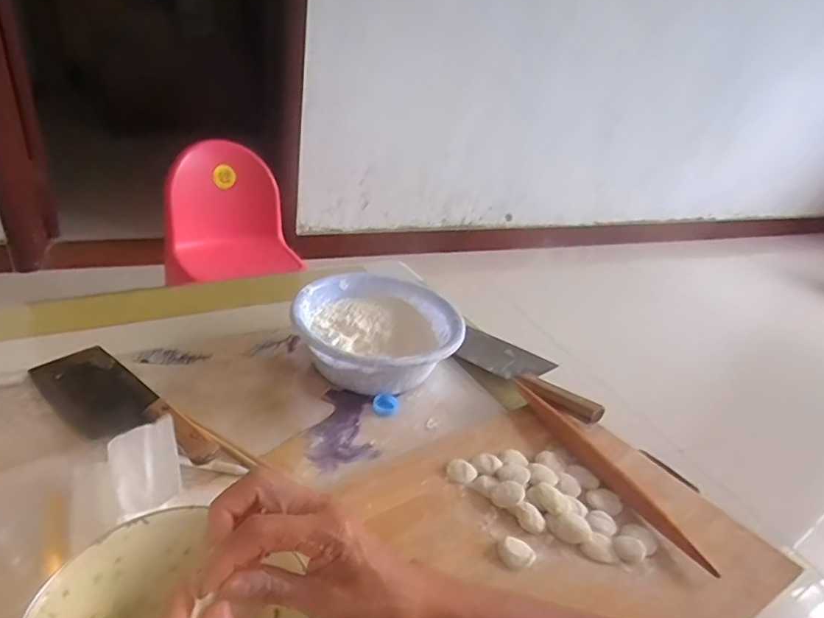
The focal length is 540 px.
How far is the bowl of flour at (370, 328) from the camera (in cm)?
76.4
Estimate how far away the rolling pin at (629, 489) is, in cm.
63.0
